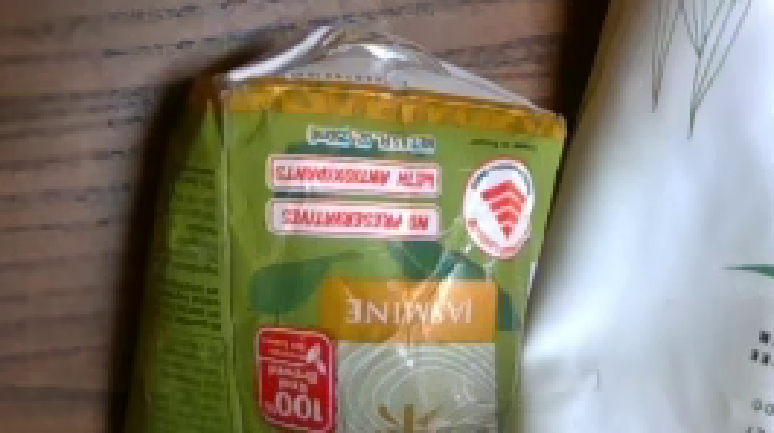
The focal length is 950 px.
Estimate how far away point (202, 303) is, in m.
0.137
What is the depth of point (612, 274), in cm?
16.6
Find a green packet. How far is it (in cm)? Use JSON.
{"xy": [359, 184], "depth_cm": 13.2}
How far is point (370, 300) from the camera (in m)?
0.132
